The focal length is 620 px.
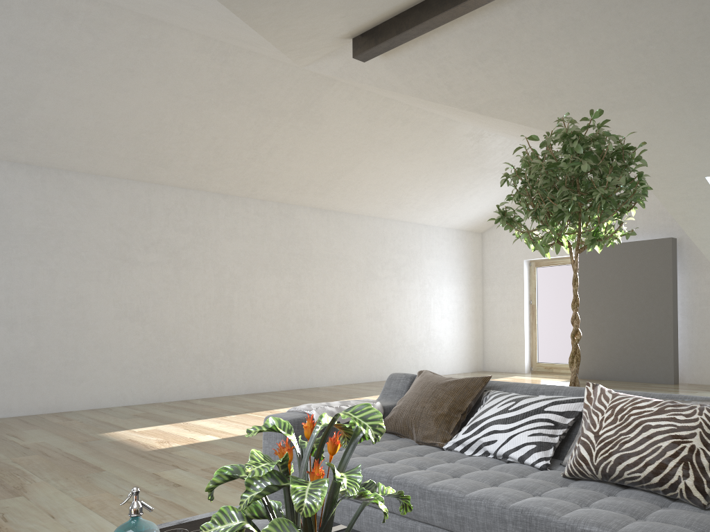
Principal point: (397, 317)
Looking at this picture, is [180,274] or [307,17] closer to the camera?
[307,17]

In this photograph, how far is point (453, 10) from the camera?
4931 mm

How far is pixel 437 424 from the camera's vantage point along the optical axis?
2.83 m

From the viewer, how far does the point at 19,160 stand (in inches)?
264

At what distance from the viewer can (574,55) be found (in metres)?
5.34

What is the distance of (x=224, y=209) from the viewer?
8439 millimetres

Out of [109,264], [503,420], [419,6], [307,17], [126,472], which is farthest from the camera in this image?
[109,264]

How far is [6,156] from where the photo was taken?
6588mm

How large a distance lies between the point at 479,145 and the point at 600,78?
358cm

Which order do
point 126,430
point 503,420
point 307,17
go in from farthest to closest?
point 126,430 > point 307,17 > point 503,420

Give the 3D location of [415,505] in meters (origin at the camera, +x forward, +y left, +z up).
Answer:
(2.20, -0.06, -0.67)

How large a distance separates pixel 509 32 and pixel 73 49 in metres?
3.88

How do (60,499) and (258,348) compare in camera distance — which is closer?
(60,499)

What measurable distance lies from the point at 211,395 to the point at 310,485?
750cm

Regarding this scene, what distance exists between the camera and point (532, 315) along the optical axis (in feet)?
38.5

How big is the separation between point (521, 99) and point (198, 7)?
3.23 meters

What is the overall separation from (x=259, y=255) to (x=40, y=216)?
110 inches

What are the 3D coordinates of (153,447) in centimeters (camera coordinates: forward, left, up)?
(493, 195, -104)

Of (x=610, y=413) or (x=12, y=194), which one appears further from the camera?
(x=12, y=194)

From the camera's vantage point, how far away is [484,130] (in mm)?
8683

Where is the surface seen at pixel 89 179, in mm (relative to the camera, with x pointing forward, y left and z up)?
(7231, 3625, 1622)

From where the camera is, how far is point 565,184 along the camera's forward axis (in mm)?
2882

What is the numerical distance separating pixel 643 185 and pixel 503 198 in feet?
27.7
